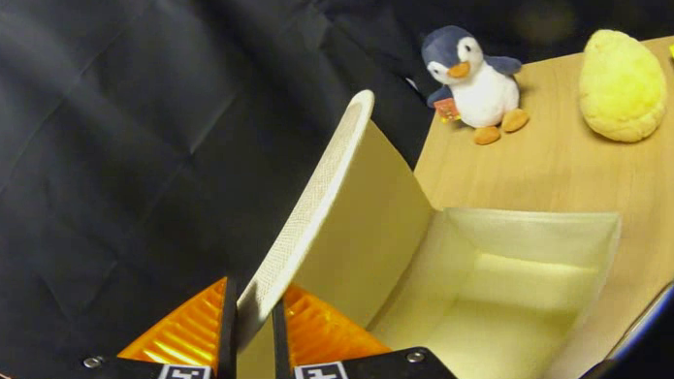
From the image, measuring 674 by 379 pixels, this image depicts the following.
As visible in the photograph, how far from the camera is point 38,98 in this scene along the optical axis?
0.466 m

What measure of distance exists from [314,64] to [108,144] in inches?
23.52

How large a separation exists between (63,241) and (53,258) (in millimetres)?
65

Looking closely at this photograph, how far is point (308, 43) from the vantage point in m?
0.779

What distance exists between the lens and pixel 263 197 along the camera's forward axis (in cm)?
82.6

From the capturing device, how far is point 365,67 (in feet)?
2.779

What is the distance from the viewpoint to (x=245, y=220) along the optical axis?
0.808 metres

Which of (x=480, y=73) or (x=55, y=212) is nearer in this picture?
(x=480, y=73)

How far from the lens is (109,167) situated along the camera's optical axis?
0.600 metres

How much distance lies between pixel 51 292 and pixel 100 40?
30.46 inches

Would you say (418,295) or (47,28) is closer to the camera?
(418,295)

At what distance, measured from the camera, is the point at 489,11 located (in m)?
0.540

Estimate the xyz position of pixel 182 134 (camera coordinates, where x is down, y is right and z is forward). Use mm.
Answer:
(-149, -367, 689)

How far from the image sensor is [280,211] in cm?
85.8

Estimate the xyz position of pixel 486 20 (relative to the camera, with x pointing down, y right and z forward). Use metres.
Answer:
(-0.406, 0.375, 0.574)

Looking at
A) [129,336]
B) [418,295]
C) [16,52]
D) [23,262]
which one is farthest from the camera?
[129,336]

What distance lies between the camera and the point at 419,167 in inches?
25.76

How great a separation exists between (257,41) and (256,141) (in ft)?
1.032

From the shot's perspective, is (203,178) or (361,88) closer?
(203,178)

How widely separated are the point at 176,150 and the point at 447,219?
632mm

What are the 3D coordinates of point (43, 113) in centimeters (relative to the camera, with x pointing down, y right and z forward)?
(-18.4, -66.7, 48.2)

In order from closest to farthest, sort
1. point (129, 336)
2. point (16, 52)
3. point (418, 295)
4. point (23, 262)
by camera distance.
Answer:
point (418, 295)
point (16, 52)
point (23, 262)
point (129, 336)

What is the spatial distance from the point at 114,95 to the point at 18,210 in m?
0.424
